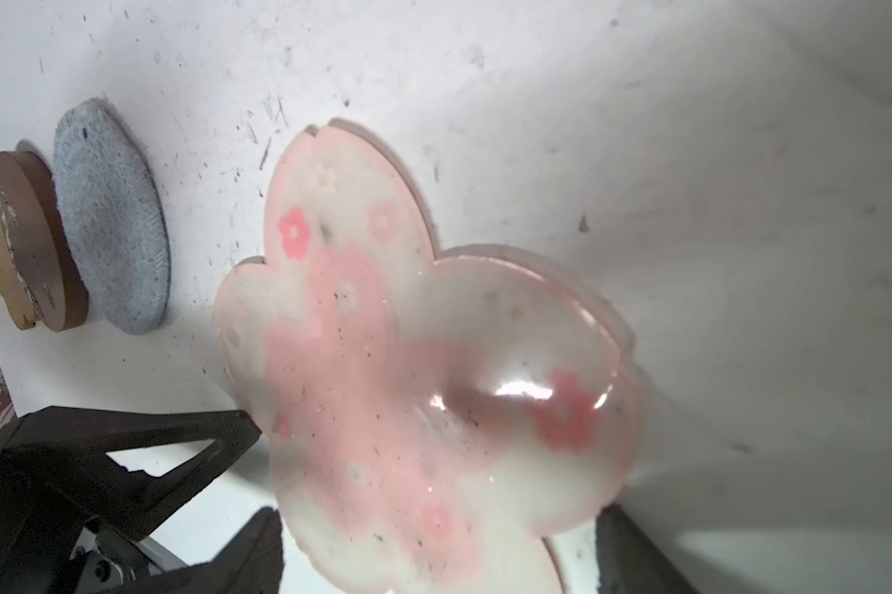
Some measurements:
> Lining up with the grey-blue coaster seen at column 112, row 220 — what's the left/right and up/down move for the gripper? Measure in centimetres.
Left: 15.0 cm, up: 2.3 cm
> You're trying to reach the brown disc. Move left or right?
Left
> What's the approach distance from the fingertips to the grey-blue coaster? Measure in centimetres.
13.1 cm
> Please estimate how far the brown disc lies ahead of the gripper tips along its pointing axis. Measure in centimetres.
17.7 cm
